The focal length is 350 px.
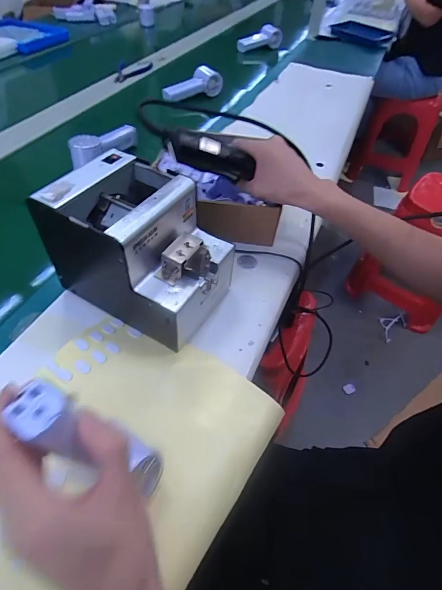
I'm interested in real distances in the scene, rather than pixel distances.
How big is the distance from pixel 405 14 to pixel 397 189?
0.913m

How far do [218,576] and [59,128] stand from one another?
3.024ft

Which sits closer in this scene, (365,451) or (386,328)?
(365,451)

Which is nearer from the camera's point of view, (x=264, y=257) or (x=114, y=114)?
(x=264, y=257)

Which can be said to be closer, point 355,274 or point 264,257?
point 264,257

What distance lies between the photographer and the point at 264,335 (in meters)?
0.427

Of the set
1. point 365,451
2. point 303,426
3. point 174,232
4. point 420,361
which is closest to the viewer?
point 174,232

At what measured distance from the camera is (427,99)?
1822 mm

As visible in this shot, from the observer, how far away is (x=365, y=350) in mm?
1342

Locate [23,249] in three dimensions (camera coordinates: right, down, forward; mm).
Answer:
(-404, -93, 705)

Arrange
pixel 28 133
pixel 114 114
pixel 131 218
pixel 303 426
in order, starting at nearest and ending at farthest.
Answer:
1. pixel 131 218
2. pixel 28 133
3. pixel 114 114
4. pixel 303 426

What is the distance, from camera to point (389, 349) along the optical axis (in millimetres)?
1352

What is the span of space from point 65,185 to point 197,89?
69.2 cm

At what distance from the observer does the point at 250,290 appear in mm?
475

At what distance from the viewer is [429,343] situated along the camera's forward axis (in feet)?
4.397

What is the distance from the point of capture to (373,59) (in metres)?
1.217

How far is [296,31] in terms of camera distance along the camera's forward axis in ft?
7.006

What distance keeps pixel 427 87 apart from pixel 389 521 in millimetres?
2069

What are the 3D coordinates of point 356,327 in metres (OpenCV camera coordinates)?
(0.558, 0.132, 1.422)

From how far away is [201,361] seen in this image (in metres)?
0.393

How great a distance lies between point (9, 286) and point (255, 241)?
1.773ft

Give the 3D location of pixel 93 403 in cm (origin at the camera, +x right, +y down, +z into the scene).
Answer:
(-12.8, 10.8, 34.7)

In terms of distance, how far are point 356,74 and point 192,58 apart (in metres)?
0.561
